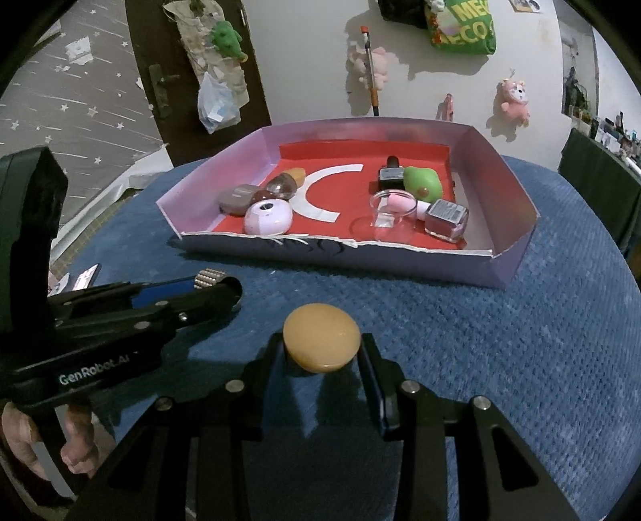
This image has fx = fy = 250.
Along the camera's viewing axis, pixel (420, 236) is 199 millimetres out.
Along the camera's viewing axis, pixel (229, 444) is 52 millimetres out.
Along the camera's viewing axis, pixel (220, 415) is 62 millimetres out.
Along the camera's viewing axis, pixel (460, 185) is 248 millimetres out.
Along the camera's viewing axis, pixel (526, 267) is 157 millimetres out.
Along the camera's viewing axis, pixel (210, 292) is 131 millimetres out.
